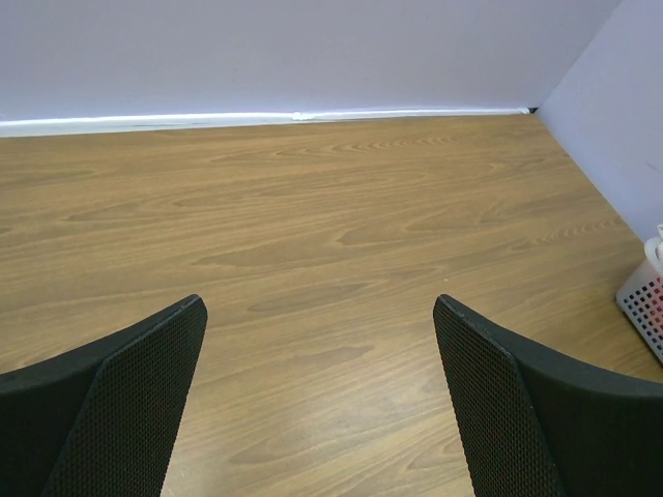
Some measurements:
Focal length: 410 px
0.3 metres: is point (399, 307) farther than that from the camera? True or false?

true

